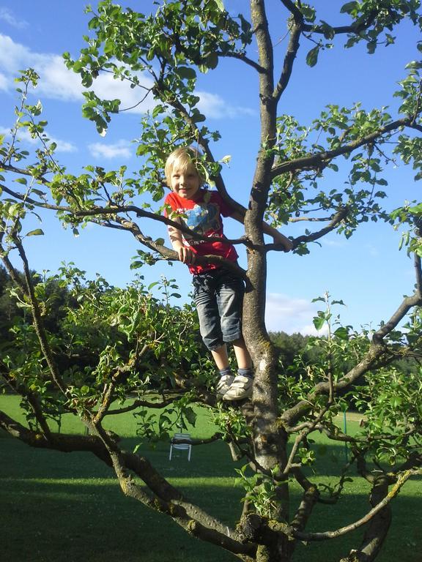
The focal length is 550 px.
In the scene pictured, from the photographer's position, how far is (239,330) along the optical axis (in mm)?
3301

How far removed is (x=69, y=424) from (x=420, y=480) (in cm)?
1579

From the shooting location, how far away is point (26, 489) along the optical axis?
45.7 feet

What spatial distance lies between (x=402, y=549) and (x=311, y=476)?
32.8ft

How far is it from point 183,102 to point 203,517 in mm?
2222

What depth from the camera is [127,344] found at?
3.67m

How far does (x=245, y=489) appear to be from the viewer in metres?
2.39

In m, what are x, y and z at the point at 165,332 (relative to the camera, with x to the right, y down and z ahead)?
(-0.25, 0.29, 3.11)

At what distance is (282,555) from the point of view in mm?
2635

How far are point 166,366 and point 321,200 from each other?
1.78 m

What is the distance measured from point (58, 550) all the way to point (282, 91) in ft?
28.3

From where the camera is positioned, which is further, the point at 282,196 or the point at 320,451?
the point at 282,196

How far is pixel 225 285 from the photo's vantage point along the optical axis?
3.41 metres

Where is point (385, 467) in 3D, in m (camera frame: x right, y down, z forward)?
(4.34, 4.65, 13.77)

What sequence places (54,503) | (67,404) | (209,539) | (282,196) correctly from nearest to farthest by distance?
(209,539) → (67,404) → (282,196) → (54,503)

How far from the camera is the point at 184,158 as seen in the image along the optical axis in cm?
323

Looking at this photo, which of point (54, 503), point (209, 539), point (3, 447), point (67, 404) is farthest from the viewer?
point (3, 447)

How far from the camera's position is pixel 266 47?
3209mm

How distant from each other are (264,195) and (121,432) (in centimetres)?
2471

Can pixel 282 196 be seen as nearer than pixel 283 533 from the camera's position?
No

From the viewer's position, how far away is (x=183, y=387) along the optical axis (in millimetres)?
3455

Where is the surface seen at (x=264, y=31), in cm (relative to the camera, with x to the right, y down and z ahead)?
(31, -145, 321)

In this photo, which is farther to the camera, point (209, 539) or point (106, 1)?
point (106, 1)
